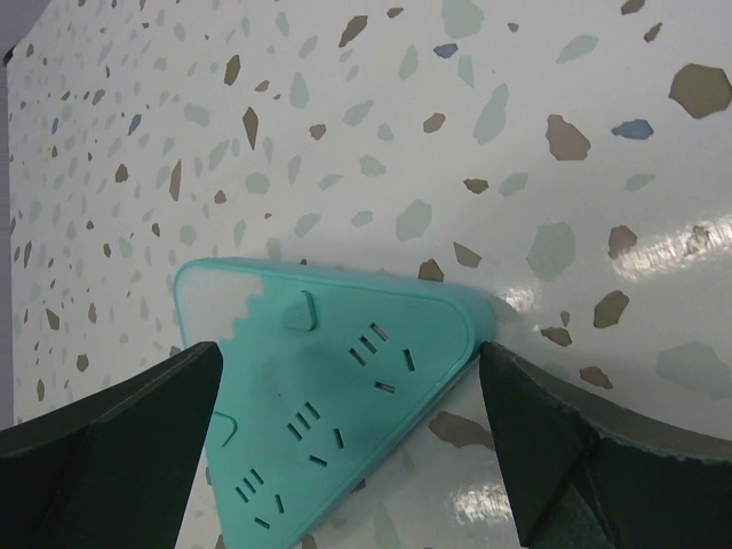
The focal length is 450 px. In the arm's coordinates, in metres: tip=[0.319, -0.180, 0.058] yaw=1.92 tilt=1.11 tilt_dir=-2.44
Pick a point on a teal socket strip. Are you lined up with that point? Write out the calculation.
Teal socket strip: pixel (343, 378)
Where the gripper would land if lowered straight down: (357, 351)
Gap right in the image ≈ -0.008 m
Gap up in the image ≈ -0.009 m
Image right, in the arm's axes = (cos(yaw), sin(yaw)) = (cos(1.92), sin(1.92)) = (-0.342, 0.940)
Image up, in the arm's axes = (-sin(yaw), cos(yaw)) = (-0.940, -0.342)
Move = gap right × image right + gap up × image up = -0.008 × (-0.342, 0.940) + (-0.009) × (-0.940, -0.342) = (0.011, -0.004) m
Target = tip + move = (0.319, -0.180) + (0.011, -0.004) = (0.330, -0.184) m
Length of the move = √(0.011² + (-0.004)²) = 0.012 m
Lined up (within 0.02 m)? 0.012 < 0.02, so yes
